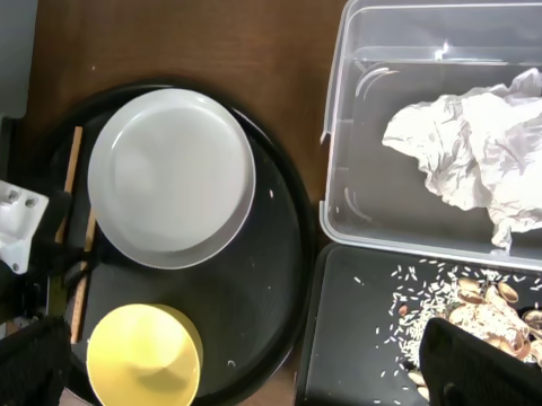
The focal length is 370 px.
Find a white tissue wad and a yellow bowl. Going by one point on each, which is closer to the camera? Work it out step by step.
White tissue wad: at (506, 142), depth ~ 29.9 cm
Yellow bowl: at (145, 362), depth ~ 39.3 cm
Compare the depths: 29.9 < 39.3
Closer: white tissue wad
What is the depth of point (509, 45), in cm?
31.1
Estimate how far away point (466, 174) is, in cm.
31.6
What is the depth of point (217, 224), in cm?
39.1
